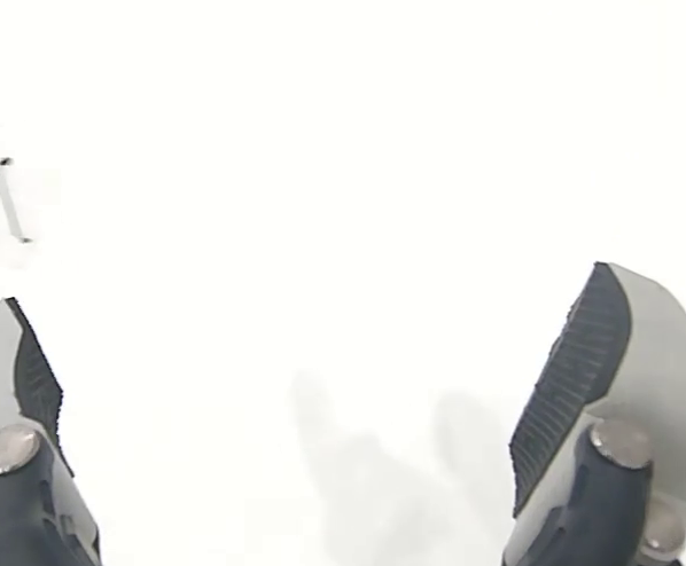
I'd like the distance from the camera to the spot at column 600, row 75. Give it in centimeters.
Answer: 25.5
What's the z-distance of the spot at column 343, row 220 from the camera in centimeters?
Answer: 27.8
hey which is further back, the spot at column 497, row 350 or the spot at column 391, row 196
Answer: spot at column 391, row 196
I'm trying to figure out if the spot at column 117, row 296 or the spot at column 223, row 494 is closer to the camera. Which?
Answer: spot at column 223, row 494
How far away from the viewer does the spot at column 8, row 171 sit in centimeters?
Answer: 40.2
